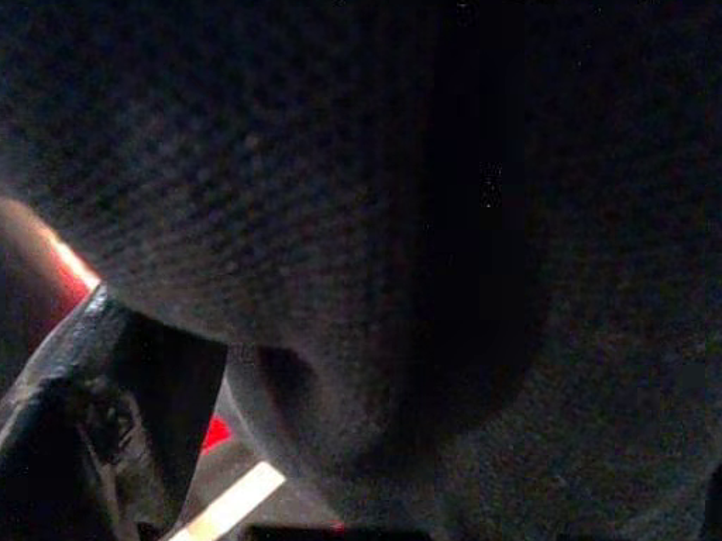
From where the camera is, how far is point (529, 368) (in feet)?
0.204

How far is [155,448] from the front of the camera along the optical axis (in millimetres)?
65

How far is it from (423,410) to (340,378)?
10mm

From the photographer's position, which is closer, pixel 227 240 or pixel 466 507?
pixel 227 240

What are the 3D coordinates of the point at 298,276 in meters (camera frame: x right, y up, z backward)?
(-0.006, -0.001, -0.053)

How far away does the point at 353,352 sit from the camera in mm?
59

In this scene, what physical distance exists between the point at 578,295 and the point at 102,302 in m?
0.050

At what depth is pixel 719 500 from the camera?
73 mm

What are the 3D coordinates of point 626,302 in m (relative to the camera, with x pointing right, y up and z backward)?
(0.024, -0.003, -0.053)

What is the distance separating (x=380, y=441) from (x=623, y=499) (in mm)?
30

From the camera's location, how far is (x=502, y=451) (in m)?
0.068

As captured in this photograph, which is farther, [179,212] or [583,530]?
[583,530]

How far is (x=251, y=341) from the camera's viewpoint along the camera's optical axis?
5.6cm

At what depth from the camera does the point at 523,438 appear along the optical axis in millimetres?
67

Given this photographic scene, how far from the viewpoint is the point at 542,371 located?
62 mm

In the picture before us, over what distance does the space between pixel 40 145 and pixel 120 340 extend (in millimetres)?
21

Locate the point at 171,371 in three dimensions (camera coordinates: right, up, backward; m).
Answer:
(-0.022, -0.012, -0.067)

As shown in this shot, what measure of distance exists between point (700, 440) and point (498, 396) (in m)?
0.022

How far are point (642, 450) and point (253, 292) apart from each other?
4.7 cm

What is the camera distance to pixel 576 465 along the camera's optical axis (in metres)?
0.069
